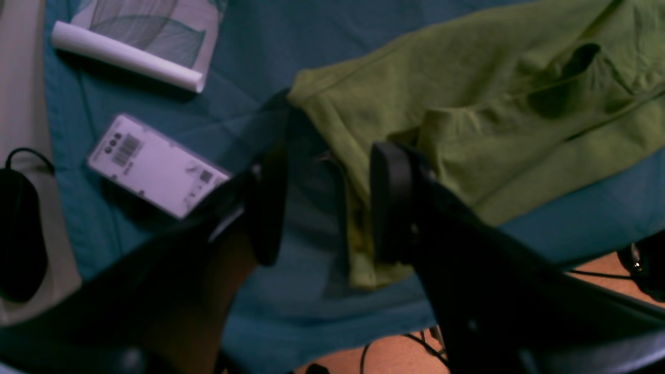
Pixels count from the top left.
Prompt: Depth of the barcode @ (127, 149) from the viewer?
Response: Looks like 21.0 centimeters.

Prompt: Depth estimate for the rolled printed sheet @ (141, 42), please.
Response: It's 22.7 centimeters away.

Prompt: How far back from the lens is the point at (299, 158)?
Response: Estimated at 22.7 centimeters.

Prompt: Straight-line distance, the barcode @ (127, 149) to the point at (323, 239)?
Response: 16.3 centimeters

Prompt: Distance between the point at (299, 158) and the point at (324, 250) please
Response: I get 7.6 centimeters.

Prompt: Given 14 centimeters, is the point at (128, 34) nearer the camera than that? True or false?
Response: False.

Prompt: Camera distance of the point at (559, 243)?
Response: The camera is 22.5 centimeters from the point at (559, 243).

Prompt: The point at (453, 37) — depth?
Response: Around 20.4 centimeters.

